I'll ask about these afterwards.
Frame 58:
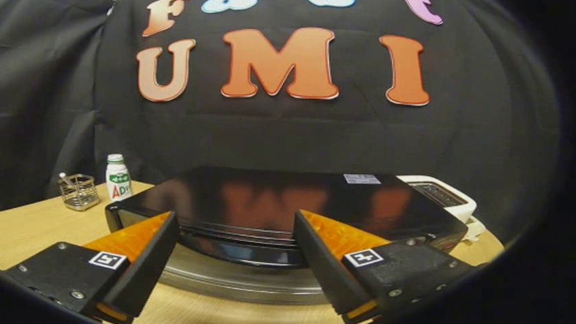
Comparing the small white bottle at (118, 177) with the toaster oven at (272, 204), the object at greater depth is the small white bottle.
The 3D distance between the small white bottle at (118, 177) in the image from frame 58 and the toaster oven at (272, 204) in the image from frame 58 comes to 369mm.
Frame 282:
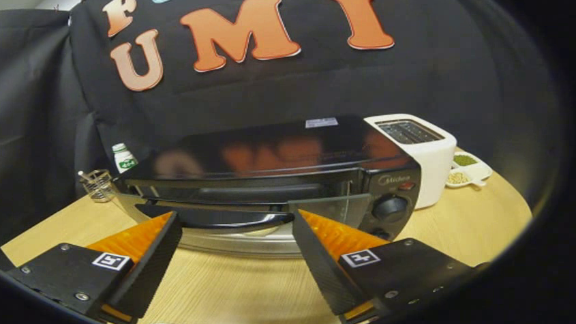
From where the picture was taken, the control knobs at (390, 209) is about 181mm away.
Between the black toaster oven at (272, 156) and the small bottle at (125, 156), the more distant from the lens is the small bottle.
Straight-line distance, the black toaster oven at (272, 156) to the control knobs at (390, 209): 134mm.
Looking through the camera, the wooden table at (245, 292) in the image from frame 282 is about 229mm away.
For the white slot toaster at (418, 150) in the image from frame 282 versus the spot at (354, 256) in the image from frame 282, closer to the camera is the spot at (354, 256) in the image from frame 282.
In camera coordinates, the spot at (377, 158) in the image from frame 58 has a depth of 693mm.
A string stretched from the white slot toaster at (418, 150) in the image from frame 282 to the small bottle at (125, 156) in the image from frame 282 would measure 601mm.
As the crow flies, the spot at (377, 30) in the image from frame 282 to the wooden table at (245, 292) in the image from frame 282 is 827mm.
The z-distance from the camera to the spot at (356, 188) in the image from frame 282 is 189mm.
